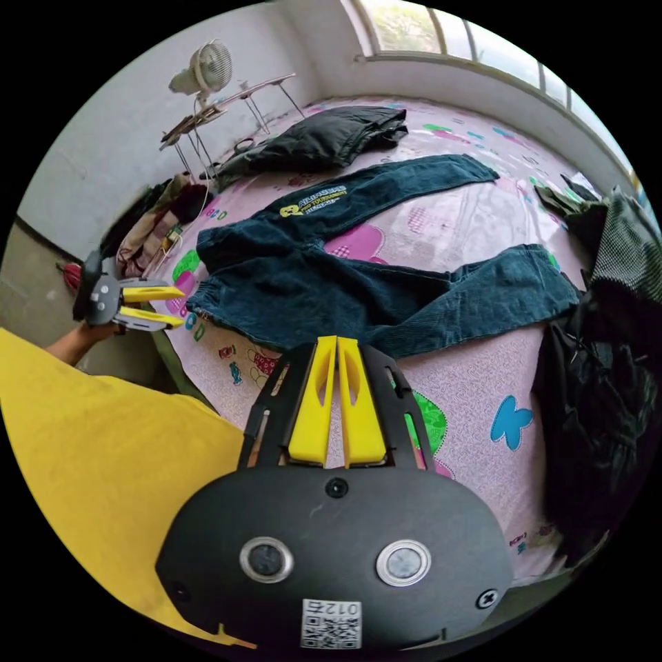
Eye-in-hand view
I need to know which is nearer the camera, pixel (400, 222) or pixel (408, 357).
pixel (408, 357)
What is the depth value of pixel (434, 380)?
28.1 cm
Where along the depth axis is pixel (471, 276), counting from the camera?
28.6 cm
